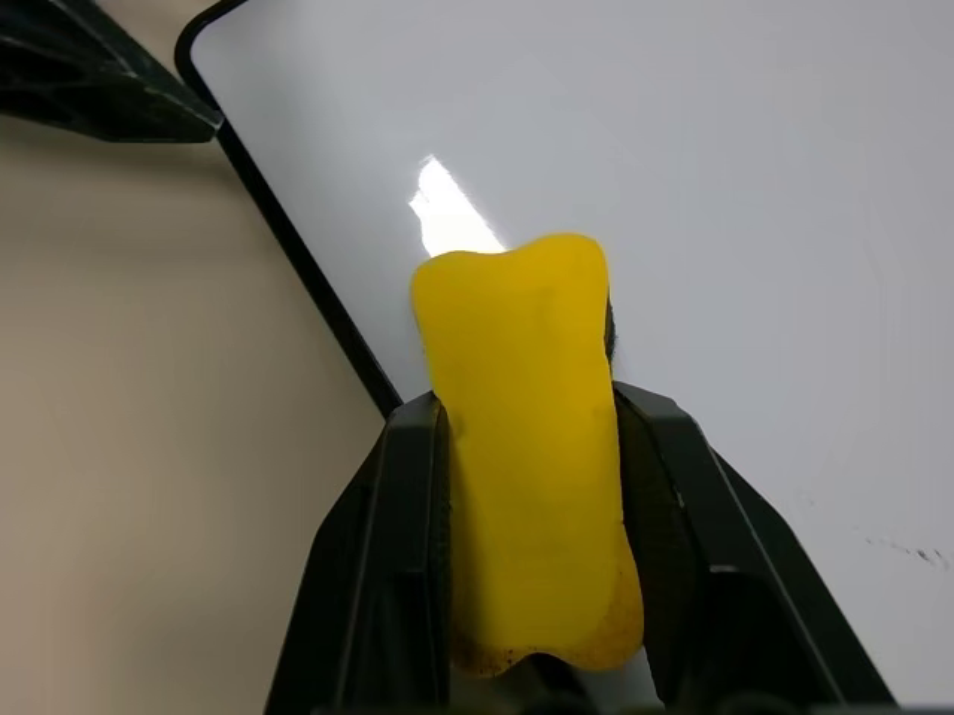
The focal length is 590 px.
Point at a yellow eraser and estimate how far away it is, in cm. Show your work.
Location: (512, 323)
Edge pixels: (506, 254), (547, 651)
Size in pixels = √((547 − 506)² + (651 − 254)²) = 399 px
Actual size ≈ 6.1 cm
Depth = focal length × actual size ÷ size in pixels = 590 × 6.1 ÷ 399 = 9.0 cm
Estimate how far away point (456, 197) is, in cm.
12.0
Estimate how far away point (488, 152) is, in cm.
12.2
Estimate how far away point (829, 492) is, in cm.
9.8
